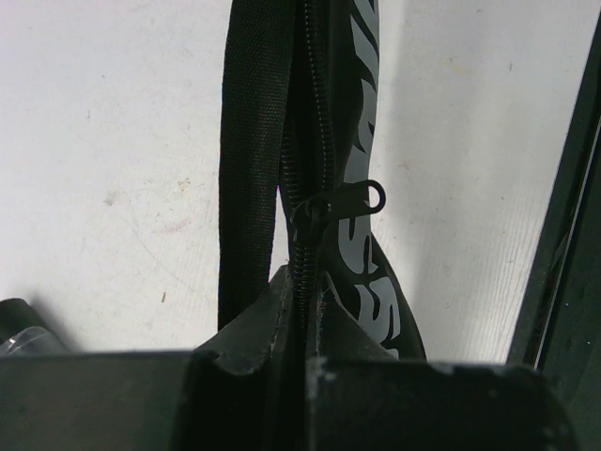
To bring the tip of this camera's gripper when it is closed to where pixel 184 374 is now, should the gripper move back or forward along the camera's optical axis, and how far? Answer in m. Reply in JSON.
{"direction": "back", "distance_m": 0.111}

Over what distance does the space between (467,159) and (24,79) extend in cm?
52.6

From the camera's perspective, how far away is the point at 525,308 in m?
0.34

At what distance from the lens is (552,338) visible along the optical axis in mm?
332

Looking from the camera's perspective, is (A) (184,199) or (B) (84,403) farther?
(A) (184,199)

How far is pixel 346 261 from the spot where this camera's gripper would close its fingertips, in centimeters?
1.8

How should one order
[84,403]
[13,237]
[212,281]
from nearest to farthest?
[84,403] < [212,281] < [13,237]

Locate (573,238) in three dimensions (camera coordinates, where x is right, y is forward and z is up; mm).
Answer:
(229, 328, -11)

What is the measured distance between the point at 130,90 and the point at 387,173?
304mm

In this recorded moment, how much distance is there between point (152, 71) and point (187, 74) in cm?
4.5

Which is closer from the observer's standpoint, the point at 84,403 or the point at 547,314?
the point at 84,403

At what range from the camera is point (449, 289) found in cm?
35.7

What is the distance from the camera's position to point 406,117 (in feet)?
1.21

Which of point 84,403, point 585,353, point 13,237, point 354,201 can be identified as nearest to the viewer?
point 84,403

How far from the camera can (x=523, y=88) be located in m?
0.34

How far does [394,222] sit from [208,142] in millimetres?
212

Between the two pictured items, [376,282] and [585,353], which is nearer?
[376,282]

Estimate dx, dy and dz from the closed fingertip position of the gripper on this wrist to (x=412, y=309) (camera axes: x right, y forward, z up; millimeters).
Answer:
(101, 218, -58)

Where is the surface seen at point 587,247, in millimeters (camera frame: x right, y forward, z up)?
(239, 324, -18)

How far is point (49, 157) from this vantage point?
501 mm

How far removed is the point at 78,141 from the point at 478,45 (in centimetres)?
44.3

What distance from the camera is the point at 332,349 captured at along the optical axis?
0.258 feet

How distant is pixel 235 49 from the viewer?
0.374ft

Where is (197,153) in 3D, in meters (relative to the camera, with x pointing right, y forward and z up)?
(-0.108, 0.437, 0.076)

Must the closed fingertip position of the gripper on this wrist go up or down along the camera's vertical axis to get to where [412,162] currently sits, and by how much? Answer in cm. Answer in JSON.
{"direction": "up", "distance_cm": 7.7}

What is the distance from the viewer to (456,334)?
0.35 m
